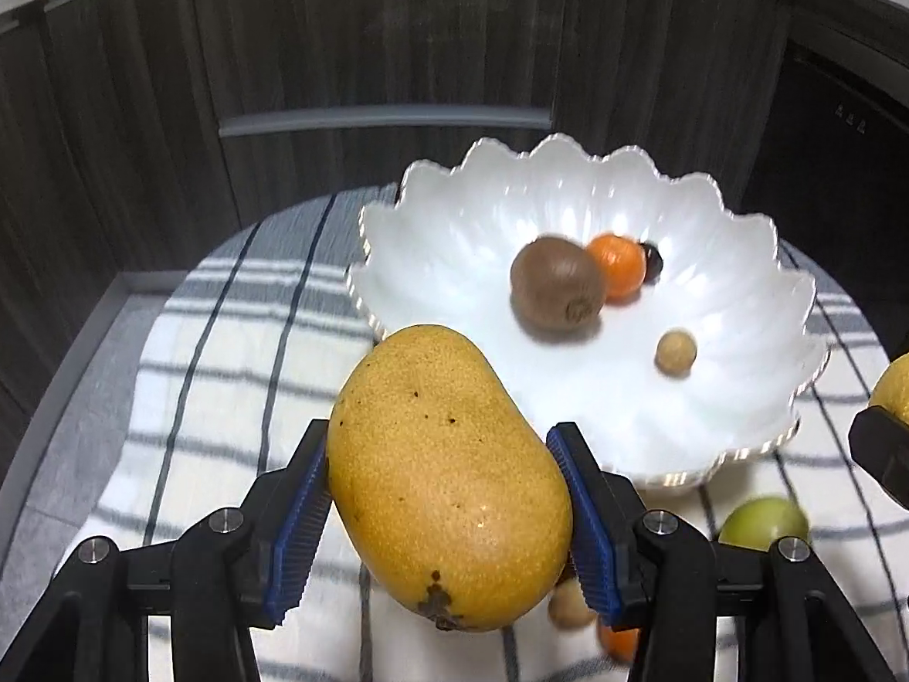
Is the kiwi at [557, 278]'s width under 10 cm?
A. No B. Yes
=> B
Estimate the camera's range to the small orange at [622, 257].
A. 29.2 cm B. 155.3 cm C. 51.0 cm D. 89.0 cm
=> A
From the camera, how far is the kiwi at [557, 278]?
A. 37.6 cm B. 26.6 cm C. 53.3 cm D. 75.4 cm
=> B
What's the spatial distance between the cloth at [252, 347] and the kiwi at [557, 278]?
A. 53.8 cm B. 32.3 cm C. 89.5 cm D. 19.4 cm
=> D
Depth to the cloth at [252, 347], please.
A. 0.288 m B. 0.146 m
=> A
